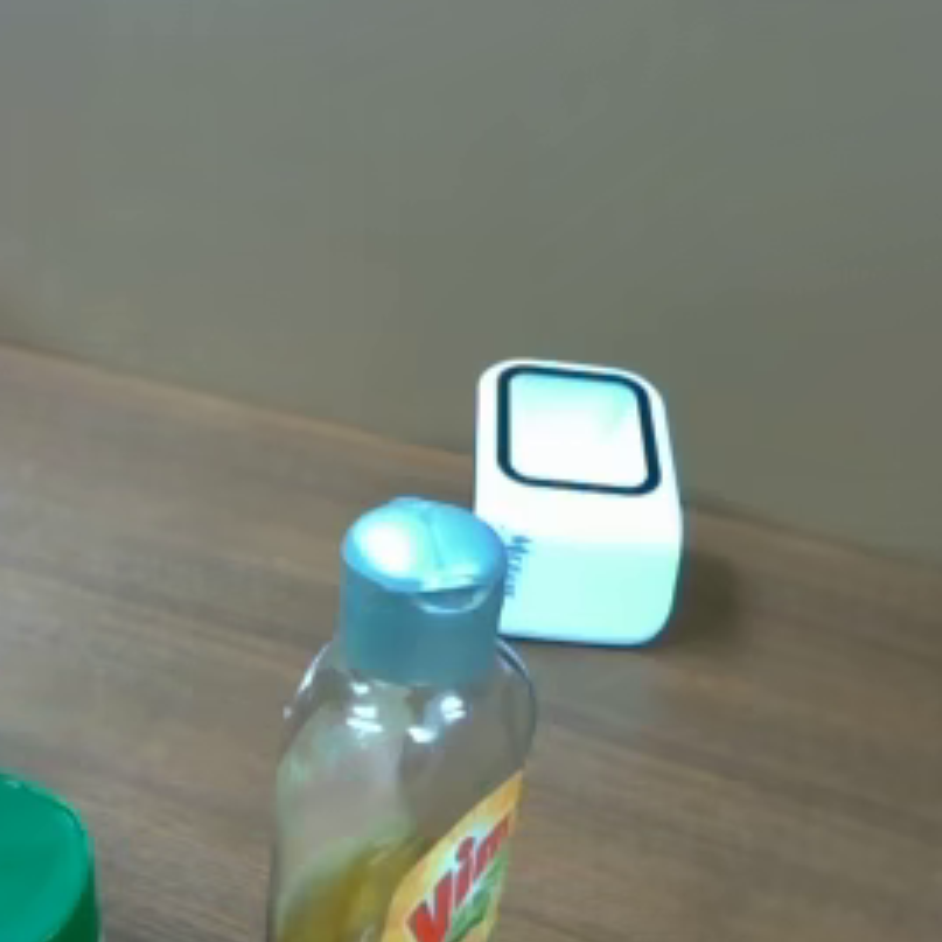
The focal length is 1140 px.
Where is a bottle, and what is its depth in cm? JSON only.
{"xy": [414, 702], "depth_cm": 21.0}
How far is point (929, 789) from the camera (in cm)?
43.3
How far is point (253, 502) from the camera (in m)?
0.579
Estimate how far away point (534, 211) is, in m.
0.598
